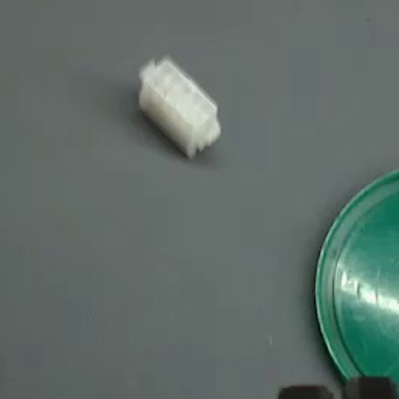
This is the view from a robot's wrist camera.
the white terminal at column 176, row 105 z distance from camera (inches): 11
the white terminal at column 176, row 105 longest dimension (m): 0.03
